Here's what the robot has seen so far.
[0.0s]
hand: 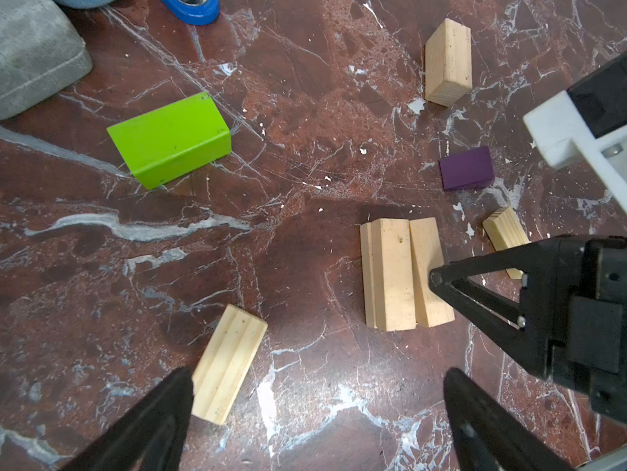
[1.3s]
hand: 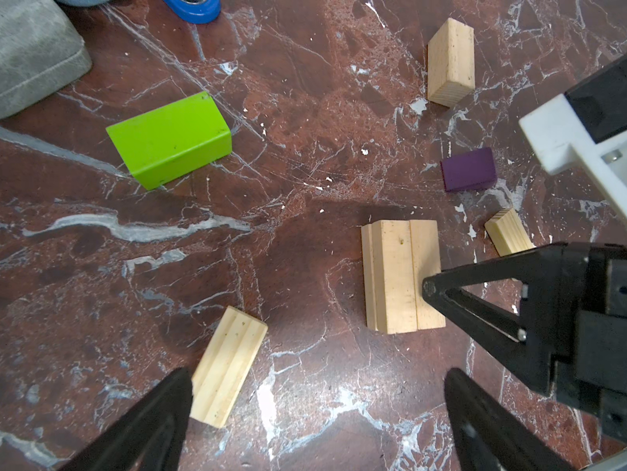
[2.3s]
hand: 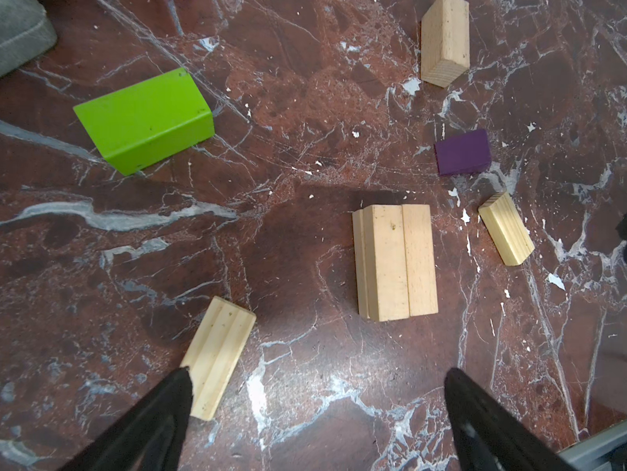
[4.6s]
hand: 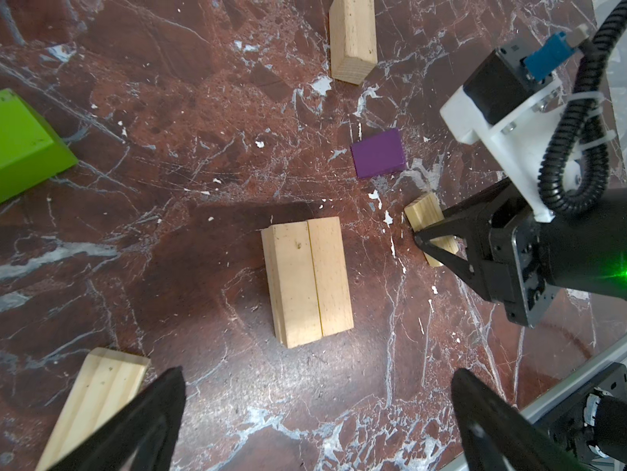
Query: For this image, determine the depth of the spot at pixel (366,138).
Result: 9.5 inches
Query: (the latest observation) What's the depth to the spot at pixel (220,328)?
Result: 7.2 inches
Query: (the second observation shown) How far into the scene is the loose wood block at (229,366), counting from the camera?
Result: 6.5 inches
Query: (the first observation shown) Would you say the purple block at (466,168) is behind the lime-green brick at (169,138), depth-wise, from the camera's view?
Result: yes
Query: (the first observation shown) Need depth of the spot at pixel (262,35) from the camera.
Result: 8.6 inches
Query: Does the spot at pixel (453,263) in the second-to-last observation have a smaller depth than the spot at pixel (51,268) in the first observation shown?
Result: no
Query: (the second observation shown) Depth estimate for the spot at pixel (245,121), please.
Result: 8.0 inches
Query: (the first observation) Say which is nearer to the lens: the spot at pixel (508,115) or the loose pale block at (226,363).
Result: the loose pale block at (226,363)
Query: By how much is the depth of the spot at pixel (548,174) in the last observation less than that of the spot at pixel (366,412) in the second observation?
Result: 2.6 inches
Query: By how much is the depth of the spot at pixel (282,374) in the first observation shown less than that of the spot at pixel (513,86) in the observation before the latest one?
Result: 3.7 inches
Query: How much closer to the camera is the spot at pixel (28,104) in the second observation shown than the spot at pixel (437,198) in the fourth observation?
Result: 4.1 inches
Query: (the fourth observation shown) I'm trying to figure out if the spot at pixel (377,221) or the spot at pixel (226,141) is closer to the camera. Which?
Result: the spot at pixel (226,141)
